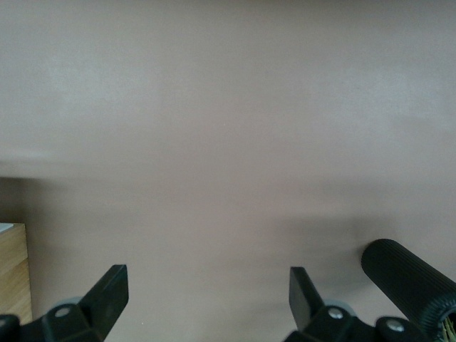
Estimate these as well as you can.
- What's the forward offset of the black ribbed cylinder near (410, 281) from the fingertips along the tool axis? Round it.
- Around 27 cm
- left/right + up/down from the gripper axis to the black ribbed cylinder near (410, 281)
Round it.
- 32 cm to the right and 16 cm down
